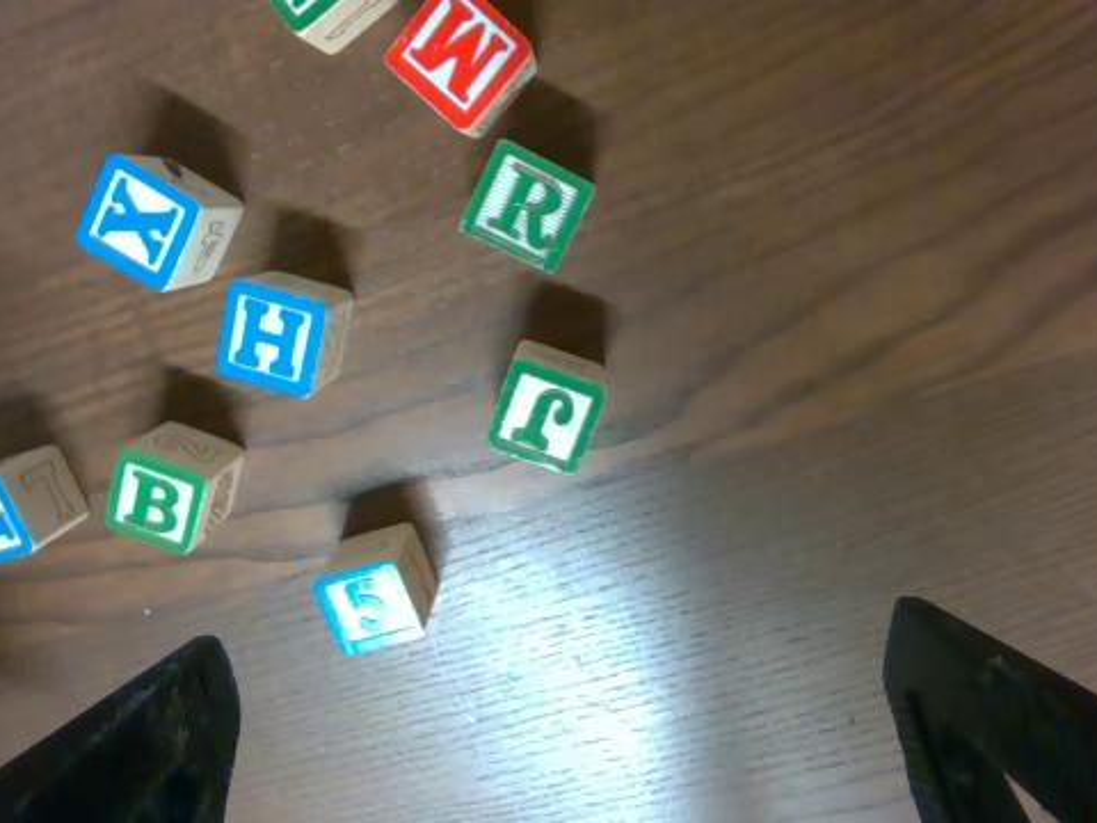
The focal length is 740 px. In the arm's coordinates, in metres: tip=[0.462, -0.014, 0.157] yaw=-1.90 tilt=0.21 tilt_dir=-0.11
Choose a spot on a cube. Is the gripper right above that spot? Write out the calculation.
Cube: pixel (378, 579)
Where the gripper would land: (559, 422)
Offset right in the image ≈ -0.059 m
Offset up in the image ≈ -0.054 m
Image right, in the arm's axes = (cos(yaw), sin(yaw)) = (cos(-1.90), sin(-1.90)) = (-0.323, -0.946)
Image up, in the arm's axes = (-sin(yaw), cos(yaw)) = (0.946, -0.323)
Move = offset right × image right + offset up × image up = -0.059 × (-0.323, -0.946) + (-0.054) × (0.946, -0.323) = (-0.032, 0.073) m
New position = tip + move = (0.462, -0.014) + (-0.032, 0.073) = (0.430, 0.059) m
Length of the move = √((-0.032)² + 0.073²) = 0.080 m
Lined up (within 0.02 m)? 0.080 ≥ 0.02, so no
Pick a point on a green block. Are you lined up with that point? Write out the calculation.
Green block: pixel (531, 197)
Where the gripper would land: (559, 422)
Offset right in the image ≈ -0.008 m
Offset up in the image ≈ 0.066 m
Image right, in the arm's axes = (cos(yaw), sin(yaw)) = (cos(-1.90), sin(-1.90)) = (-0.323, -0.946)
Image up, in the arm's axes = (-sin(yaw), cos(yaw)) = (0.946, -0.323)
Move = offset right × image right + offset up × image up = -0.008 × (-0.323, -0.946) + 0.066 × (0.946, -0.323) = (0.065, -0.014) m
New position = tip + move = (0.462, -0.014) + (0.065, -0.014) = (0.527, -0.028) m
Length of the move = √(0.065² + (-0.014)²) = 0.066 m
Lined up (within 0.02 m)? 0.066 ≥ 0.02, so no
